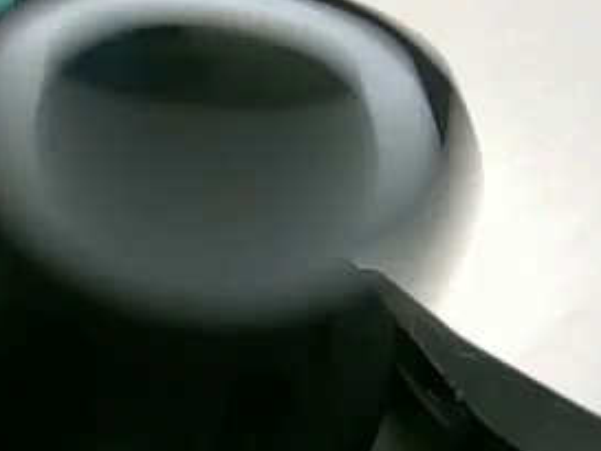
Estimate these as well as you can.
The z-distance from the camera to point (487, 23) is 0.341 metres.
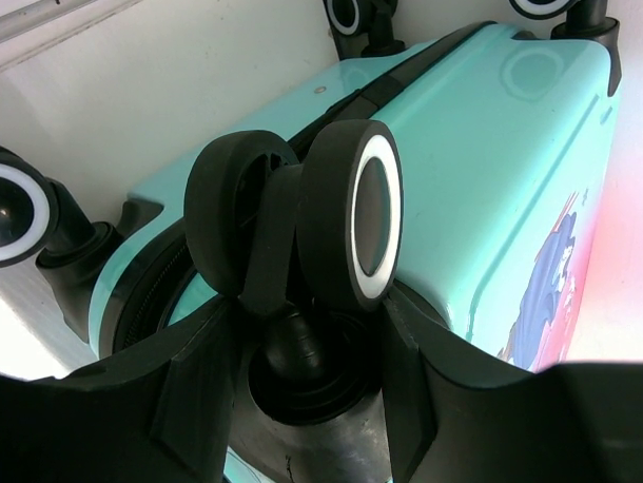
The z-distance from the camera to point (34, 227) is 0.187 metres.
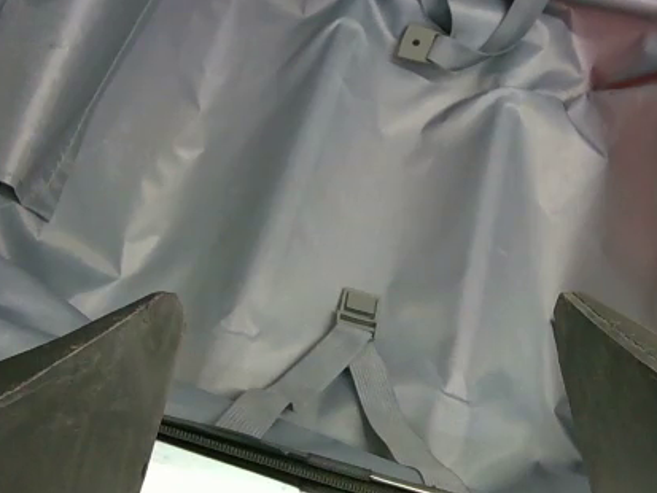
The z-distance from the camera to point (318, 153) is 0.439 metres.
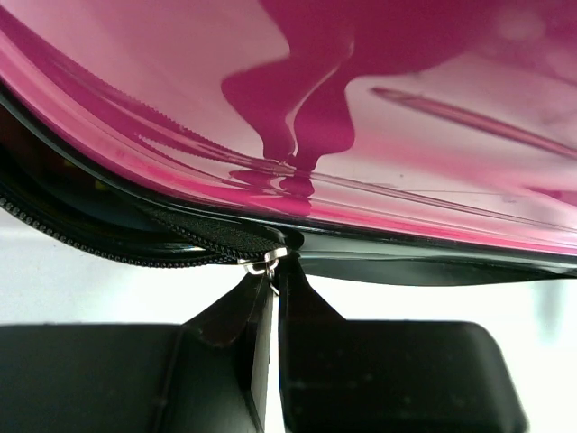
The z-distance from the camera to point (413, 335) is 0.031 metres.
